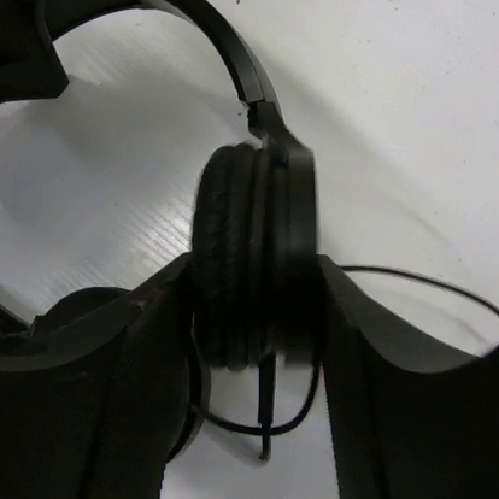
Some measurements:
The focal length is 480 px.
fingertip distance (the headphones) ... 1.9 cm
